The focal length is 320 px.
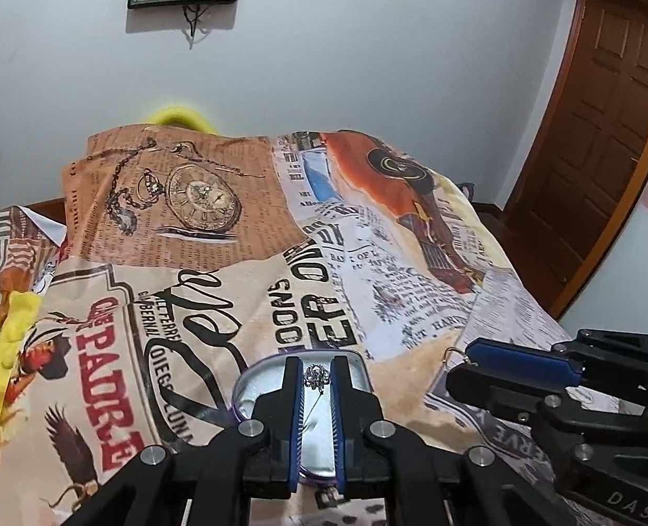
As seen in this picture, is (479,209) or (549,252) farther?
(479,209)

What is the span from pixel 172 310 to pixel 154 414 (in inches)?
4.40

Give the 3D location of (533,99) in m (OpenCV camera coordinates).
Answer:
(1.382, -1.112, 1.580)

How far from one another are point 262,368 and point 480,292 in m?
0.295

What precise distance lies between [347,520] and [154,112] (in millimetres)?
1361

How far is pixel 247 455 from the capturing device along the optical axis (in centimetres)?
6.8

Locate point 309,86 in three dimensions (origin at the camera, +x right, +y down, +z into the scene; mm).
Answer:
(-58, -753, 1210)

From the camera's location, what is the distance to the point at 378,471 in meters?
0.064

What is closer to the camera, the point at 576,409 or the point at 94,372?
the point at 576,409

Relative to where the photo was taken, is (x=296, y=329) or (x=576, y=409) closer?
(x=576, y=409)

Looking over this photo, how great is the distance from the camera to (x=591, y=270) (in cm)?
94.8

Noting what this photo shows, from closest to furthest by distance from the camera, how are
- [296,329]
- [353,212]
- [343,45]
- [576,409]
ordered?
[576,409] → [296,329] → [353,212] → [343,45]

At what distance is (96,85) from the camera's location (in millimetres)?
858

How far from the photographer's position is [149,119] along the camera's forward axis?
1.052 meters

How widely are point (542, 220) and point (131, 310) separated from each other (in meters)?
2.203

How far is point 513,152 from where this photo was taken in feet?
6.049

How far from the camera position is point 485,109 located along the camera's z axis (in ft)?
5.077

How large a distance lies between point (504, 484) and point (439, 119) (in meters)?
1.779

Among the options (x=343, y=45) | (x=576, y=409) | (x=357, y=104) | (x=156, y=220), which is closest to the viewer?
(x=576, y=409)

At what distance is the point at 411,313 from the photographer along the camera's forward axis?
12.01 inches

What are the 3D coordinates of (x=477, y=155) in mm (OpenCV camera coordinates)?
(960, -687, 1769)

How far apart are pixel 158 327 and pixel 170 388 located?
2.59 inches

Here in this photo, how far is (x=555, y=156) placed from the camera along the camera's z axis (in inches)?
61.49
